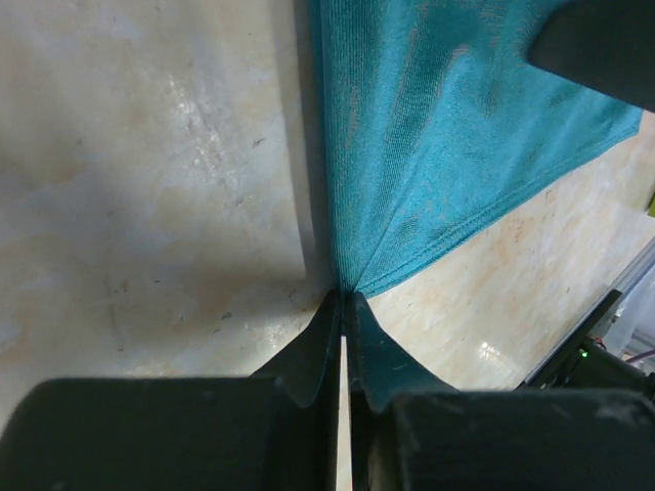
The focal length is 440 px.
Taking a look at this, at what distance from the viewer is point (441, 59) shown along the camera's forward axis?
13.1 cm

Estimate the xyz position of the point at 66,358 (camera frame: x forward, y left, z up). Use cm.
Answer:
(9.9, 5.8, -2.5)

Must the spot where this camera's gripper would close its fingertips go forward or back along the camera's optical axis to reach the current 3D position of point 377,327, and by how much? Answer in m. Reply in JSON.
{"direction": "back", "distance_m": 0.039}

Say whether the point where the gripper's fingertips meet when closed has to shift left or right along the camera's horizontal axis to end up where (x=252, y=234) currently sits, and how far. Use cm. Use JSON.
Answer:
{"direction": "left", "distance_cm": 2.6}

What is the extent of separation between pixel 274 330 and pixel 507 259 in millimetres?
152

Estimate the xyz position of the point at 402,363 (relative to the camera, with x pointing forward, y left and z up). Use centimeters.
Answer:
(8.7, -1.5, -2.3)

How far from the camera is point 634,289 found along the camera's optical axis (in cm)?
53.3

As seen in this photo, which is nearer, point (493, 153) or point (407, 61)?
point (407, 61)

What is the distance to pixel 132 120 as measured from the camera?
86 millimetres

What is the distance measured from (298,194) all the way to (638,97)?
0.091m

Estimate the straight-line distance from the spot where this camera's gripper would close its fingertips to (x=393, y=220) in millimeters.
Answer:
33

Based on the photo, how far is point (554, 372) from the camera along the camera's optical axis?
1.368ft

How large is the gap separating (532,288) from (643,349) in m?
0.591

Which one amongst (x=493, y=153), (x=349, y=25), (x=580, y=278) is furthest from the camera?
(x=580, y=278)

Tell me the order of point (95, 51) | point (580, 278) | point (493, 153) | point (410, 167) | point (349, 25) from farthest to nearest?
1. point (580, 278)
2. point (493, 153)
3. point (410, 167)
4. point (349, 25)
5. point (95, 51)

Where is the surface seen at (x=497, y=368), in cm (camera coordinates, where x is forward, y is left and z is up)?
(32.2, -12.6, -9.1)

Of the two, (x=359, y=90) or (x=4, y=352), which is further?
(x=359, y=90)

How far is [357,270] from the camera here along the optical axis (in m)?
0.149

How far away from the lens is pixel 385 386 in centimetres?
7.4

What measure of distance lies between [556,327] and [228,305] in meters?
0.352

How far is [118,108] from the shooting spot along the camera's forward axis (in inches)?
3.29

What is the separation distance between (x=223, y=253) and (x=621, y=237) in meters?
0.412

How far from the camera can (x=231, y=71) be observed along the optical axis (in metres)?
0.094

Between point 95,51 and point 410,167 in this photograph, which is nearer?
point 95,51

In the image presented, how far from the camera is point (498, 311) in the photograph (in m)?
0.267

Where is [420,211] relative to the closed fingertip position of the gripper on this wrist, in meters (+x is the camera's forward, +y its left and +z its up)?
(0.011, -0.028, 0.032)
